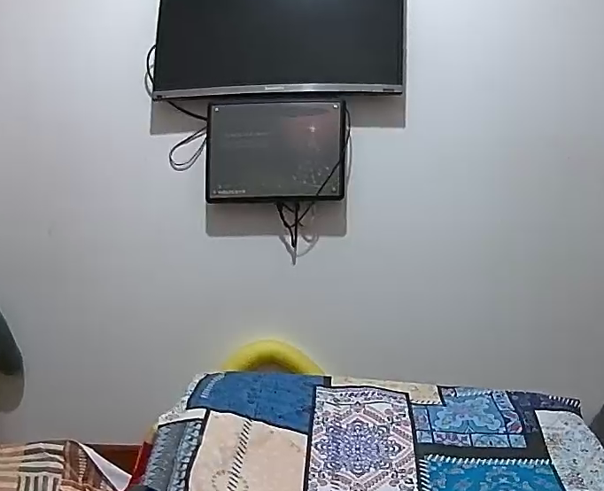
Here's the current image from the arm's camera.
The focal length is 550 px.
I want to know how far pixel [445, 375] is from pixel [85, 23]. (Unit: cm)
roughly 165.4 cm
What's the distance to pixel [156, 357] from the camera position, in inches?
I'd say 65.1 in.
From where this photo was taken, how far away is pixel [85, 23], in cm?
160.5 cm, roughly.
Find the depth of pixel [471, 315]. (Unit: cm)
161.2 cm, roughly.
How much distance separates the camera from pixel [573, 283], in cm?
159.4 cm.
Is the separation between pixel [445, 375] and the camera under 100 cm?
no
